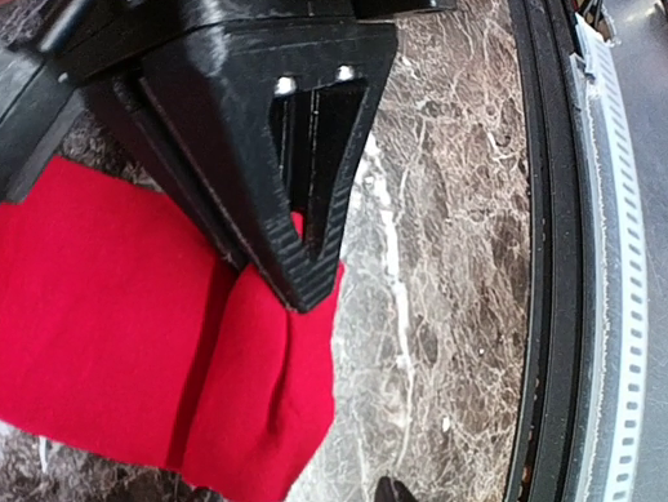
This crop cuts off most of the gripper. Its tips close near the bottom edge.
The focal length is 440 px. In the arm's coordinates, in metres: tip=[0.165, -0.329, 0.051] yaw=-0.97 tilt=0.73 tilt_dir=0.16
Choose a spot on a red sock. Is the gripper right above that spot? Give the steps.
Red sock: at (98, 328)
Spot straight below the gripper: (275, 483)
Gap right in the picture ≈ -0.046 m
Gap up in the picture ≈ 0.041 m
Picture right, in the arm's axes = (cos(yaw), sin(yaw)) = (cos(-0.97), sin(-0.97)) = (0.565, -0.825)
Picture up, in the arm's axes = (-sin(yaw), cos(yaw)) = (0.825, 0.565)
Move = gap right × picture right + gap up × picture up = -0.046 × (0.565, -0.825) + 0.041 × (0.825, 0.565) = (0.008, 0.061) m
Target = tip + move = (0.165, -0.329) + (0.008, 0.061) = (0.173, -0.268) m
Distance to move = √(0.008² + 0.061²) = 0.062 m
Lined up (within 0.02 m)? 0.062 ≥ 0.02, so no
